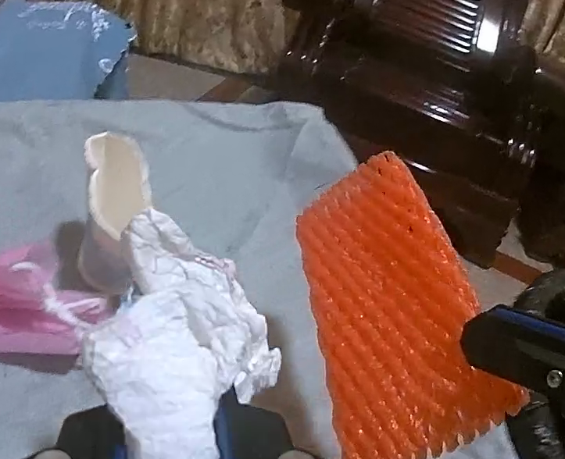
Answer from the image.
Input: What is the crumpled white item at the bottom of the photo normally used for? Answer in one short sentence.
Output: Tissue paper is normally used for wiping or cleaning things up.
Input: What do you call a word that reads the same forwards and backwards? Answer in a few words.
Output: A palindrome
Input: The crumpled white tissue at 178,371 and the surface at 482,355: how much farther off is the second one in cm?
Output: Around 6 cm.
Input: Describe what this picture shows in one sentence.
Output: Black gripper jaws are near a crumpled white tissue and an orange foam mesh sleeve, with a torn-looking white cup and something pink on a grey cloth, and dark glossy wooden furniture behind.
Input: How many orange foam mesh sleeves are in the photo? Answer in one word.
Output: One
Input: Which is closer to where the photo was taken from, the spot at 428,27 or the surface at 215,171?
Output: The surface at 215,171.
